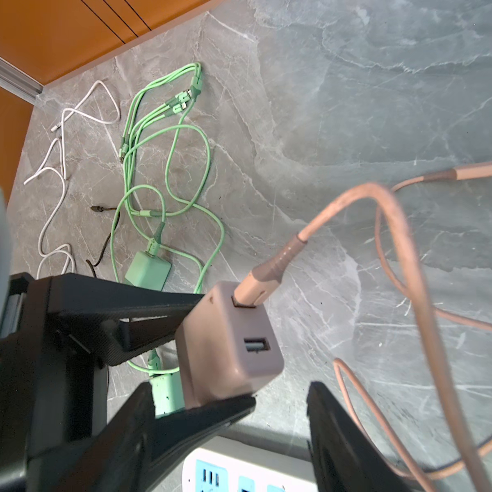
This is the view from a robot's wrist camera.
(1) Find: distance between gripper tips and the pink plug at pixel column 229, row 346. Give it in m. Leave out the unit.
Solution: 0.016
